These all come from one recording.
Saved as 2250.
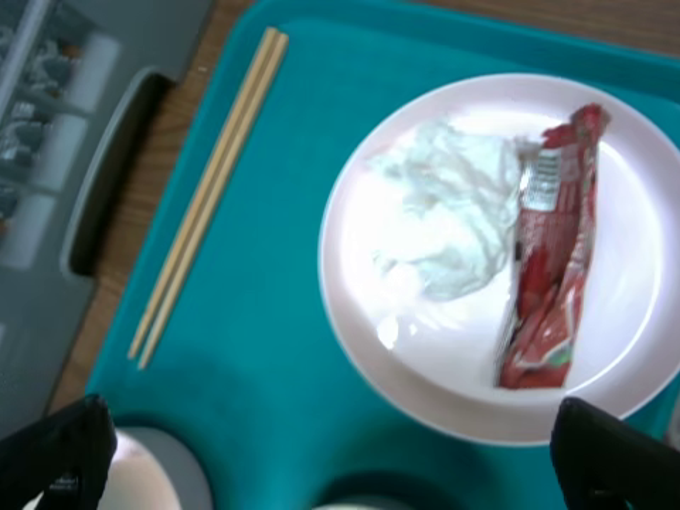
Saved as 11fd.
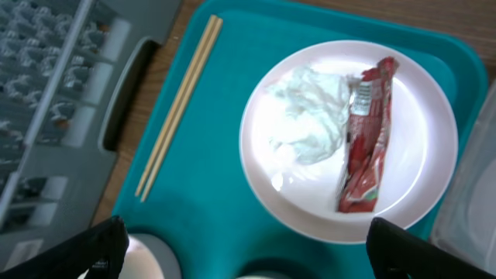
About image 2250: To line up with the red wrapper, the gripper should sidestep right.
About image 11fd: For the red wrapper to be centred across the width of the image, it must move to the left.
